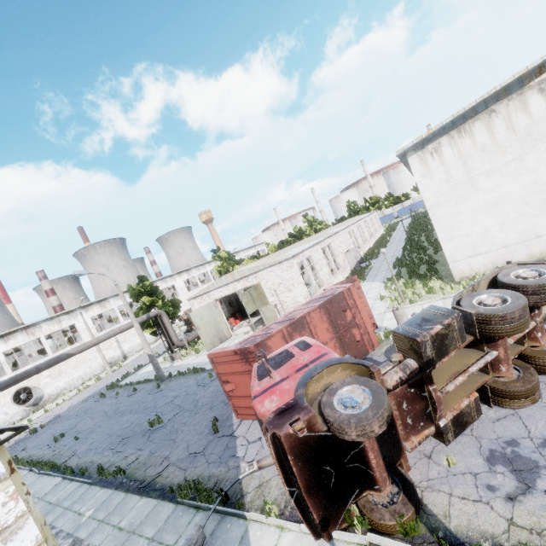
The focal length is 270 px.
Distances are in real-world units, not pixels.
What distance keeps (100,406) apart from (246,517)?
2155cm

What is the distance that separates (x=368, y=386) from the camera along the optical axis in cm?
539

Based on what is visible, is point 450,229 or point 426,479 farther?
point 450,229

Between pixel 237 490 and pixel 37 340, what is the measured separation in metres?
54.3

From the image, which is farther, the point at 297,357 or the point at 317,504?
the point at 297,357

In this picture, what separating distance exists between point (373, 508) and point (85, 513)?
34.9 feet

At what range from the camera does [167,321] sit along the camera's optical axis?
27297mm

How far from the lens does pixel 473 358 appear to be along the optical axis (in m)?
6.79

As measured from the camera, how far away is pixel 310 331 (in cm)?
1094

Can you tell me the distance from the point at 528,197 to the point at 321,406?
49.4ft

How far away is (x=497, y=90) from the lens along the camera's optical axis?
12414 mm

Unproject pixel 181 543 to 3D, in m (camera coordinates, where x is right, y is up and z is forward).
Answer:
(-2.36, -6.97, 7.03)

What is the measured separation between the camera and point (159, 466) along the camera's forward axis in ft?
35.4

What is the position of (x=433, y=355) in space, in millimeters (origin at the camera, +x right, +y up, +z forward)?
(3544, -1814, 6016)

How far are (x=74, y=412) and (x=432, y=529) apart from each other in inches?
1158

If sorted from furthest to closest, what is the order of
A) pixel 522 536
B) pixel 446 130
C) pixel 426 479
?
pixel 446 130
pixel 426 479
pixel 522 536

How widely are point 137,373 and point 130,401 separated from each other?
30.4 ft

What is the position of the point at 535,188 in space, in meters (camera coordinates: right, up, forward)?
(12.39, 3.97, 12.90)

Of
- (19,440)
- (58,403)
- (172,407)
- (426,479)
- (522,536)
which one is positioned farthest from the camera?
(58,403)

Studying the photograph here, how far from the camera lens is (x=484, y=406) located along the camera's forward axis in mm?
7105

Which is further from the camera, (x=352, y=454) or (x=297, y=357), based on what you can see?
(x=297, y=357)

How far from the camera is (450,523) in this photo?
5.04m

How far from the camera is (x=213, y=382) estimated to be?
55.6ft
